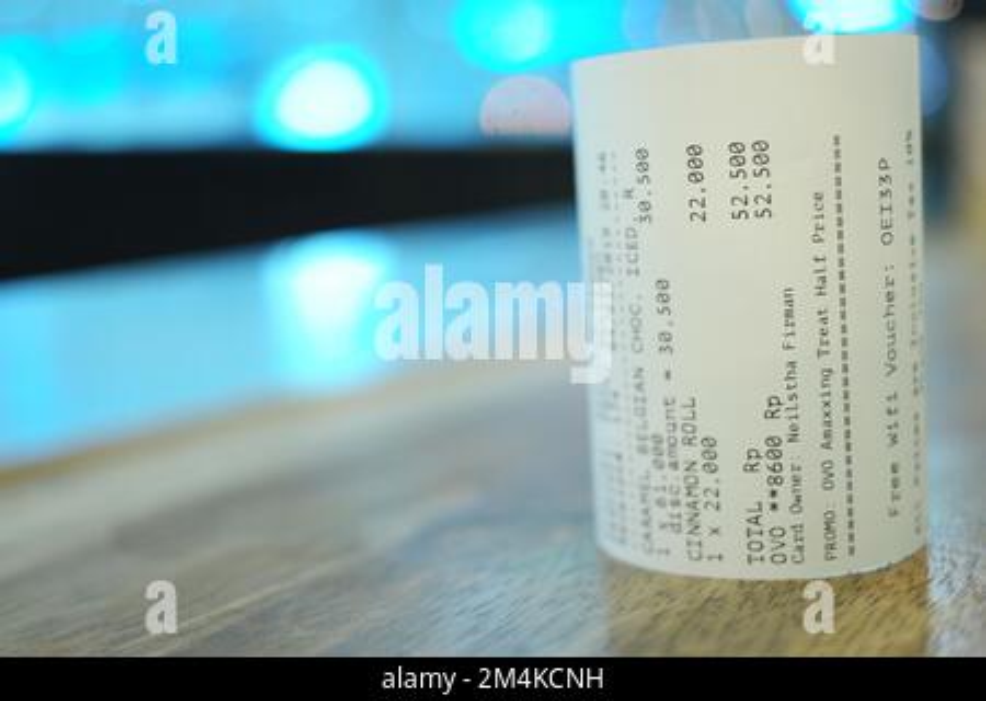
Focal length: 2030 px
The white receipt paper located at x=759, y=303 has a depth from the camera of 28.8cm.
